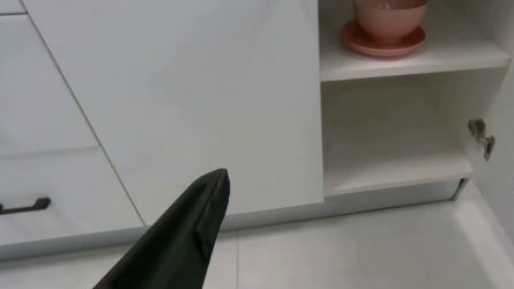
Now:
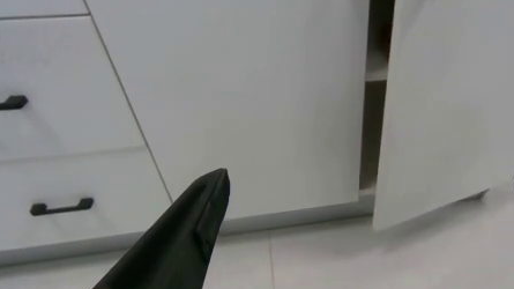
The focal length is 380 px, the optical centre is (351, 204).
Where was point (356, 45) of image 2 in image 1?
[308, 44]
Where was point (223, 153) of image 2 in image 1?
[180, 153]
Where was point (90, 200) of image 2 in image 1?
[47, 200]
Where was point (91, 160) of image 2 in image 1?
[45, 160]
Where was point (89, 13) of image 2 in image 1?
[26, 12]
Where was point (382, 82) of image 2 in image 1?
[339, 82]
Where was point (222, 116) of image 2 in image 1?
[175, 116]
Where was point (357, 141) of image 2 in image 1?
[318, 141]
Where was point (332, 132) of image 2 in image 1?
[290, 132]
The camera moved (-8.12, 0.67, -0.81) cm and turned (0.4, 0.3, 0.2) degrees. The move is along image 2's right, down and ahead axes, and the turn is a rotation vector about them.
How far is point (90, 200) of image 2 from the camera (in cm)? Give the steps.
Same point in image 1: (47, 200)
Lens distortion: too large to triangulate
Estimated depth: about 69.9 cm
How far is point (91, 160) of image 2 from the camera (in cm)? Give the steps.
Same point in image 1: (45, 160)
Lens distortion: too large to triangulate
Estimated depth: about 64.7 cm
